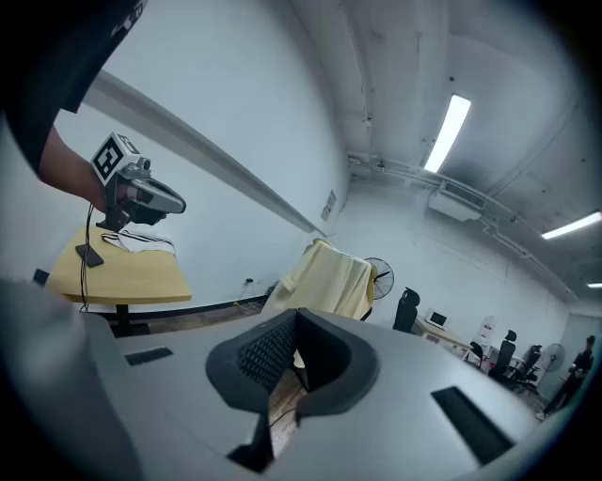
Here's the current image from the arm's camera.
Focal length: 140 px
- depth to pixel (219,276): 137 cm
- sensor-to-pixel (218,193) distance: 108 cm
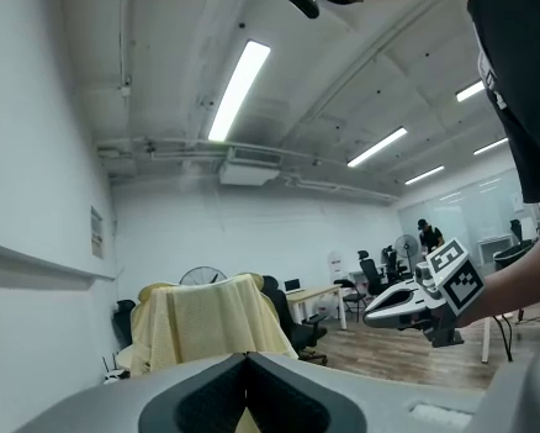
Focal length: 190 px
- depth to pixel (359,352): 177 cm
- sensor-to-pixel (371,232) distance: 560 cm
